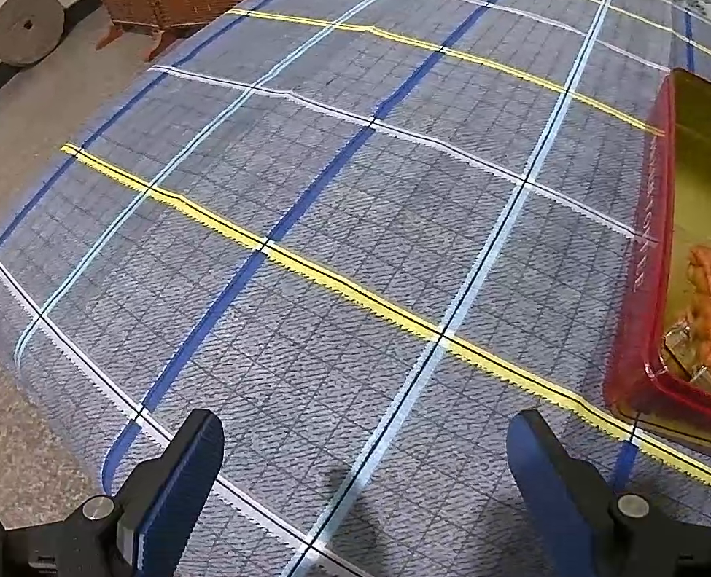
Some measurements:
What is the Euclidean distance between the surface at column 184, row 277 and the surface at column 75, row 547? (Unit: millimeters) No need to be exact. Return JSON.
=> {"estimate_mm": 184}
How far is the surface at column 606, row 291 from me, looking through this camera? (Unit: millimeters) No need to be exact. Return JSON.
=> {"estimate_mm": 202}
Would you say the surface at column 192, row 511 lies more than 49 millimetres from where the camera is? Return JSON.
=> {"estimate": true}
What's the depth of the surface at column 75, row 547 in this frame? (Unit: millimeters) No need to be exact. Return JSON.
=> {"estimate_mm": 59}
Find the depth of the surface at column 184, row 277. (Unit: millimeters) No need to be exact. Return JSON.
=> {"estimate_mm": 231}
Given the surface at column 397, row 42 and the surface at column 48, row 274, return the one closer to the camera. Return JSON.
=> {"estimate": "surface at column 48, row 274"}
